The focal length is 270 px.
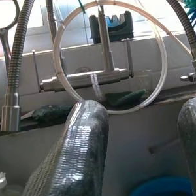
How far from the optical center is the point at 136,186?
0.565 metres

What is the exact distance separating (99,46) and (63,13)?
0.096 meters

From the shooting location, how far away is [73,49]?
557 mm

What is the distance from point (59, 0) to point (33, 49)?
0.374 feet

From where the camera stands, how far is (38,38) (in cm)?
56.2

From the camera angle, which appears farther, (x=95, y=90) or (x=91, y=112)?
(x=95, y=90)

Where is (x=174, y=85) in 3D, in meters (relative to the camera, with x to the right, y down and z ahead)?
(0.178, -0.029, 0.584)

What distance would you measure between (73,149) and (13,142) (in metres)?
0.471

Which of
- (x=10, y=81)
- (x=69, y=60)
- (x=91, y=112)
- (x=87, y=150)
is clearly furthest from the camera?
(x=69, y=60)

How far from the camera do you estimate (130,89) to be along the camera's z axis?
555mm

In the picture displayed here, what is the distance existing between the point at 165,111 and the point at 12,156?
1.055 ft

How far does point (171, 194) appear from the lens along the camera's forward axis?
1.755 feet

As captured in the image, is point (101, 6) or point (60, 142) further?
point (101, 6)

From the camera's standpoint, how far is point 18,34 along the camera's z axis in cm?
36.4

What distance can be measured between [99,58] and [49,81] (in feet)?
0.389

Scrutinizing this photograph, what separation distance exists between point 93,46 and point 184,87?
0.742 ft

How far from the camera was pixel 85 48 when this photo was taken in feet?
1.835

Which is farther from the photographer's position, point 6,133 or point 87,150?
point 6,133

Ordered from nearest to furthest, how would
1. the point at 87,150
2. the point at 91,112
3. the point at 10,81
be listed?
the point at 87,150, the point at 91,112, the point at 10,81

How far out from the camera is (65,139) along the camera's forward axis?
7.0cm

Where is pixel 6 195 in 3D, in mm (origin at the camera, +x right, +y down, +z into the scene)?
(-155, 167, 459)

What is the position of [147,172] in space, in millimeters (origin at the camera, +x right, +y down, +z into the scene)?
(109, 164, 564)

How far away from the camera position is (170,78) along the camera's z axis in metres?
0.575
